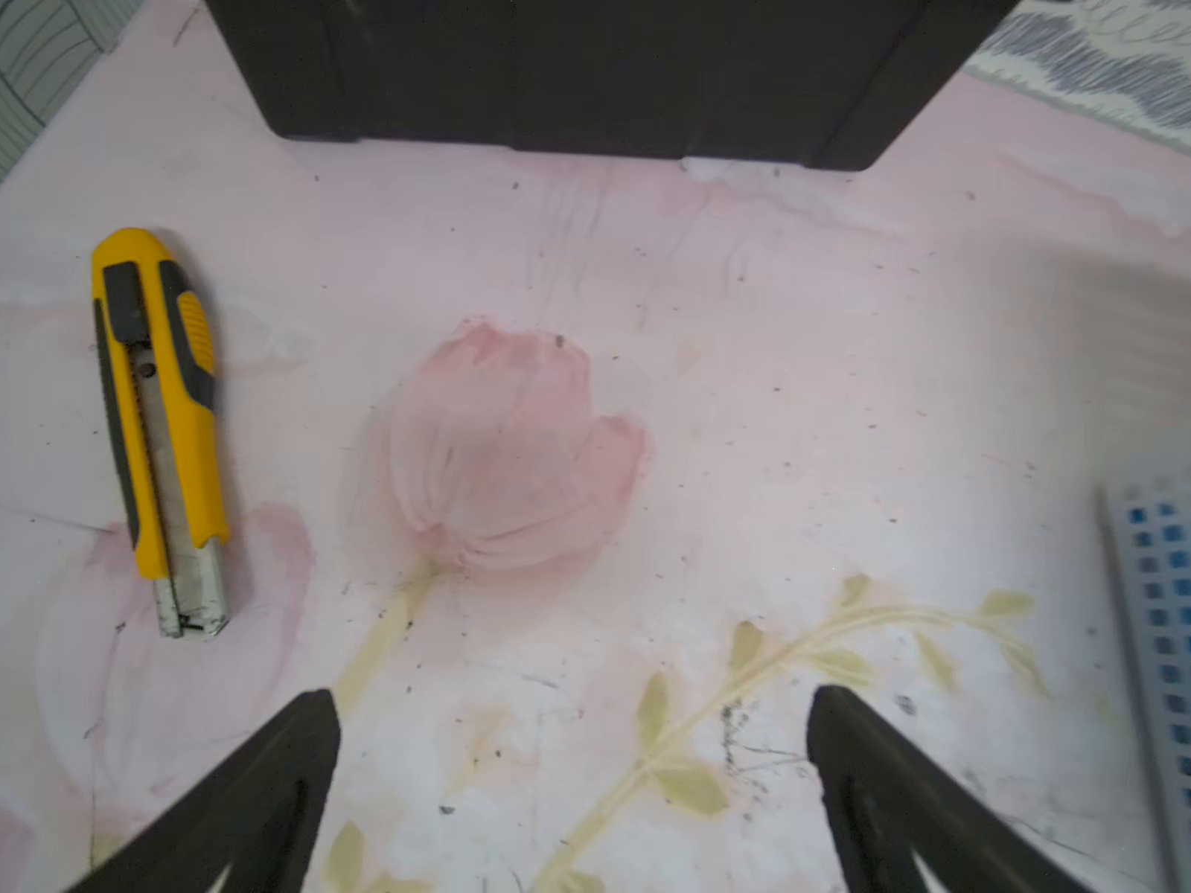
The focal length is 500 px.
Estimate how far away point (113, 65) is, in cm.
24.7
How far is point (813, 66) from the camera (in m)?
0.226
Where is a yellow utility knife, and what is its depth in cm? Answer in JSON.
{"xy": [167, 433], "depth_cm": 18.7}
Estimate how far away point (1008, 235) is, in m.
0.299
